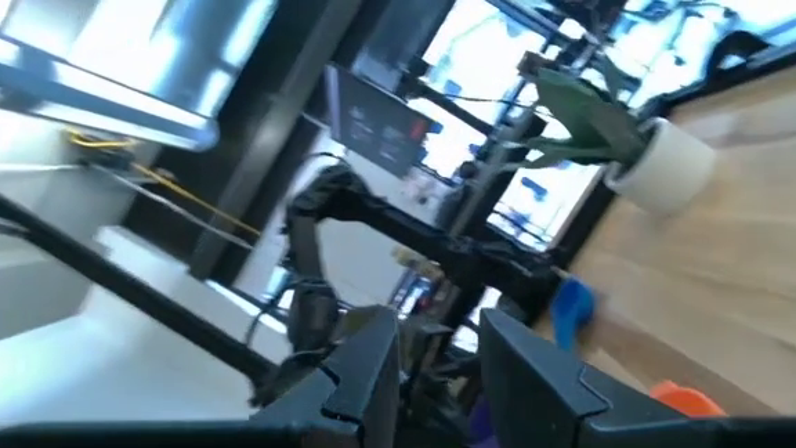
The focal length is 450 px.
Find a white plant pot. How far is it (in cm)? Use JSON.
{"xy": [666, 179], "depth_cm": 50.6}
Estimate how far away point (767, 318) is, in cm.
33.1
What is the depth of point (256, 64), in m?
3.399
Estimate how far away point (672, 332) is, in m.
0.418
